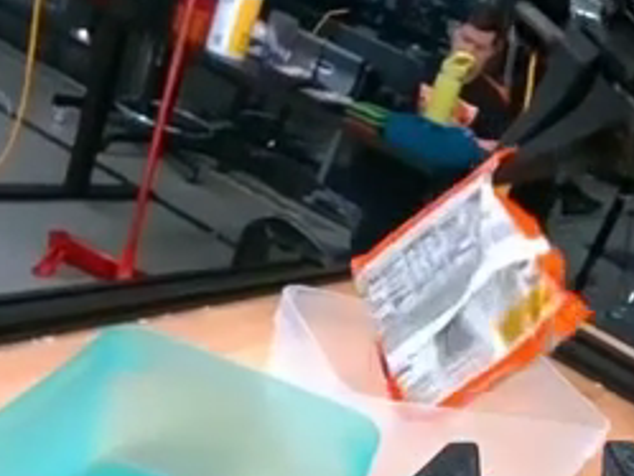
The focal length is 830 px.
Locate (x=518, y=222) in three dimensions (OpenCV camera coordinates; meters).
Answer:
(0.103, -0.008, 0.413)

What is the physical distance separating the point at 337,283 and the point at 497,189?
0.322 metres

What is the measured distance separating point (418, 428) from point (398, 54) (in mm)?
2217

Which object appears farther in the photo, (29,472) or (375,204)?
(375,204)

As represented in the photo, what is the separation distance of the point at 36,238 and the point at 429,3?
1.945m

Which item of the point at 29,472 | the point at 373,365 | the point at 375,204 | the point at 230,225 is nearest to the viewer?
the point at 29,472

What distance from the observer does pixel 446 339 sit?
425 mm

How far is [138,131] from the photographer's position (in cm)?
376.3

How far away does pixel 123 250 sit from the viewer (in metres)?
2.856

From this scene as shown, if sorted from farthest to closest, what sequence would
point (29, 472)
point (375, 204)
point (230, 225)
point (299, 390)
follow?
point (230, 225), point (375, 204), point (299, 390), point (29, 472)

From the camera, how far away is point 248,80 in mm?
2370

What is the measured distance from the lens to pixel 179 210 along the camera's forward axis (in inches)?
135.24

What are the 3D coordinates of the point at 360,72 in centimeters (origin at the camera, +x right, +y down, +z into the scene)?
(13.3, -46.5, 241.6)

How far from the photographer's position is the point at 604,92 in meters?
0.418

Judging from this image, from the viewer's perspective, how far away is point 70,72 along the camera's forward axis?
439.4 centimetres

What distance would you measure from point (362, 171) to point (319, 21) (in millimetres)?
480

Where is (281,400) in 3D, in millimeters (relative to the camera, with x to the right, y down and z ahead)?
(-15, 75, 381)

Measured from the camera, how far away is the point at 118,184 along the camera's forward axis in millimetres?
3439

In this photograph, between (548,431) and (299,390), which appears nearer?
(299,390)

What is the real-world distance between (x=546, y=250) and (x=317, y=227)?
3305mm

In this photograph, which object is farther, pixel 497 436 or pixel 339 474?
pixel 497 436

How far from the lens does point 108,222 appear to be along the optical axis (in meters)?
3.069

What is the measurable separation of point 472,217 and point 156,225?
9.309 feet
